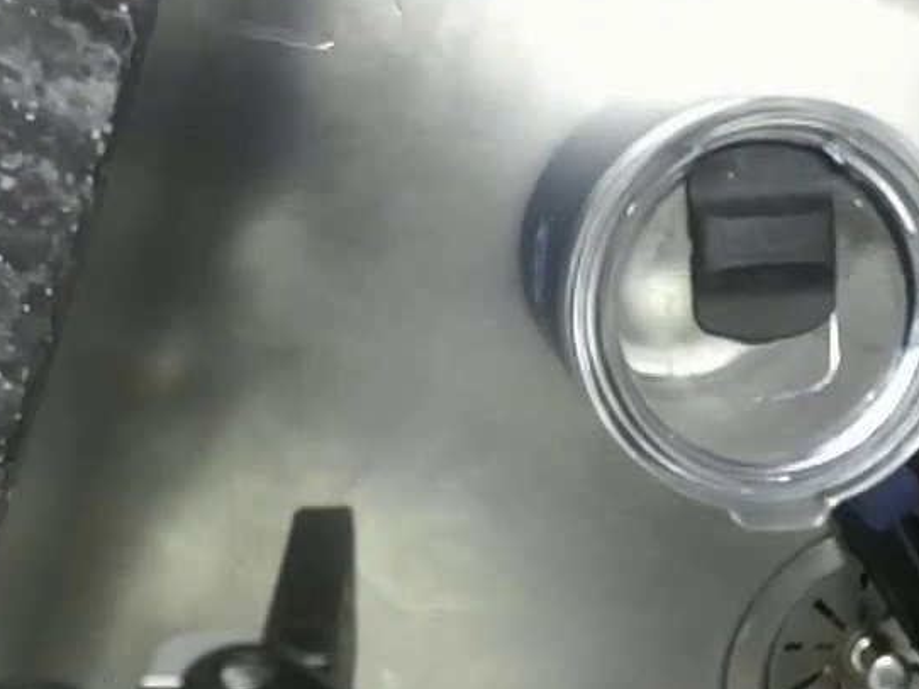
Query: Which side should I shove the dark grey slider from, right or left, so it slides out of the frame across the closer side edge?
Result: left
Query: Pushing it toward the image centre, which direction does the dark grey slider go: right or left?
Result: left
